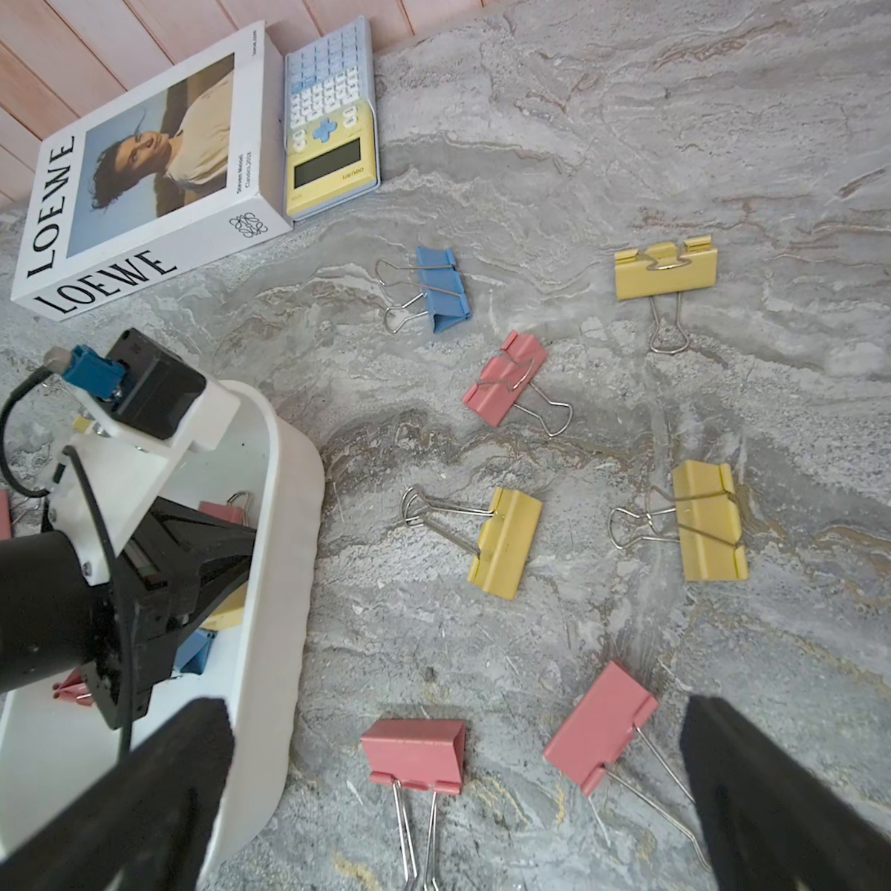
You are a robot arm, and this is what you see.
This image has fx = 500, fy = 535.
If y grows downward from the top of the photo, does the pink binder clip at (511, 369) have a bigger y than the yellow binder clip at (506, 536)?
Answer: no
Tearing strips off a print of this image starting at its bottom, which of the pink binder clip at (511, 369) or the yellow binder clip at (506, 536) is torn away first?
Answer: the yellow binder clip
